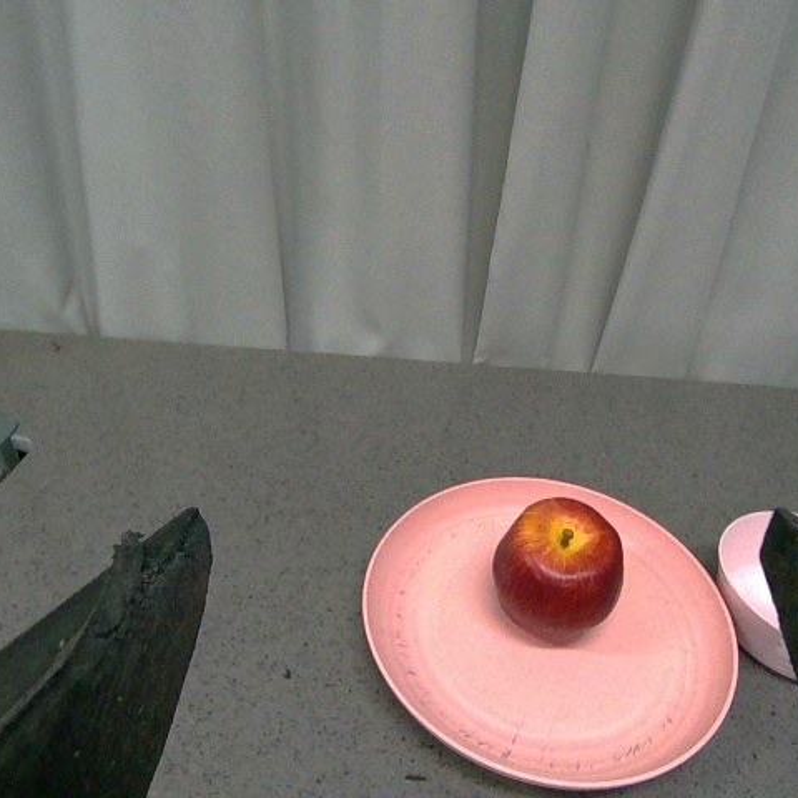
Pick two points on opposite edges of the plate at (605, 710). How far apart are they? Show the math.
Real size: about 22.3 cm
Opposite edges: (378, 547), (722, 719)
Apparent size = sqrt((722 - 378)^2 + (719 - 547)^2) = 385 px
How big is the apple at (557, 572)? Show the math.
Real size: about 8.3 cm
Opposite edges: (521, 628), (597, 513)
Apparent size = sqrt((597 - 521)^2 + (628 - 513)^2) = 138 px
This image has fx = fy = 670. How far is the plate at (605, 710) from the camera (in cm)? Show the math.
Depth = focal length * real size / apparent size = 670 * 22.3 / 385 = 38.8 cm
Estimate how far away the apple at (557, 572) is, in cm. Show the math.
Depth = focal length * real size / apparent size = 670 * 8.3 / 138 = 40.3 cm
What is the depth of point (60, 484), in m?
0.530
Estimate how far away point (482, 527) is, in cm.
49.3
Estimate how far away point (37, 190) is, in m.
0.656
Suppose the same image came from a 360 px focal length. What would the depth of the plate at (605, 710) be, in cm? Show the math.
Depth = focal length * real size / apparent size = 360 * 22.3 / 385 = 20.9 cm
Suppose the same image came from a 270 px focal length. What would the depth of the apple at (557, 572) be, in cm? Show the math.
Depth = focal length * real size / apparent size = 270 * 8.3 / 138 = 16.2 cm
